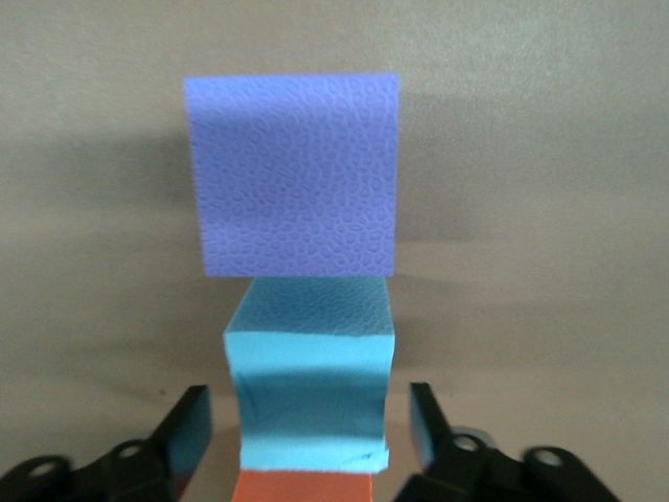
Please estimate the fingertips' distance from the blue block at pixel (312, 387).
30 mm

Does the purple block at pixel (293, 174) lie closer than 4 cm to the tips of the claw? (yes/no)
No

